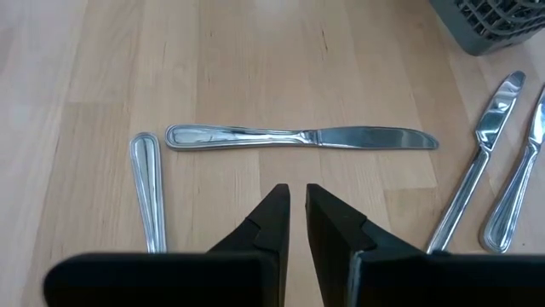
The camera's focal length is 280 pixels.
(1) If the silver utensil at pixel (x=504, y=98) were shoved straight away from the knife at pixel (x=188, y=136), which way would it slide in the camera's view, right or left?
1. right
2. left
Solution: 1. right
(2) If the items were numbered upward starting from the bottom of the picture, which of the handle at pixel (x=445, y=229) or the silver utensil at pixel (x=504, y=98) gets the smaller number?
1. the silver utensil
2. the handle
Solution: 2. the handle
(3) If the gripper slid straight sideways into the knife at pixel (x=188, y=136), which side of the knife at pixel (x=188, y=136), as the camera sees it, would not take the hit, left or right?
1. left
2. right
Solution: 1. left
(4) Does a band rising from the image's bottom edge touch the handle at pixel (x=445, y=229) before it touches the silver utensil at pixel (x=504, y=98)?
1. no
2. yes
Solution: 2. yes
